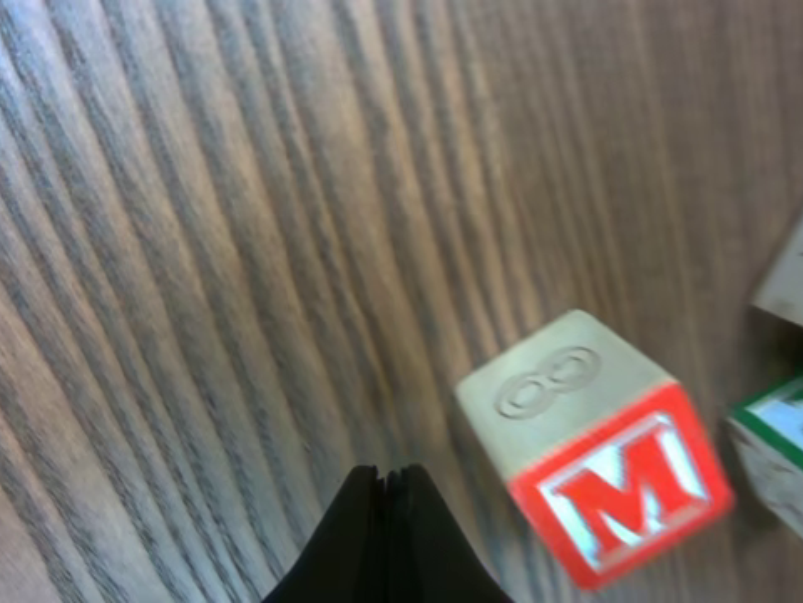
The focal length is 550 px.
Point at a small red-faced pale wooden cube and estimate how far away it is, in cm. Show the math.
Position in the image: (577, 409)
Edges: (512, 495), (682, 391)
Apparent size = sqrt((682 - 512)**2 + (495 - 391)**2) = 199 px
Actual size ~ 3.0 cm
Depth = focal length * actual size / apparent size = 550 * 3.0 / 199 = 8.3 cm
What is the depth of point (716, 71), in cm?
9.4
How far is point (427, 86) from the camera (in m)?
0.088
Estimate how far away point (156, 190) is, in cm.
8.7
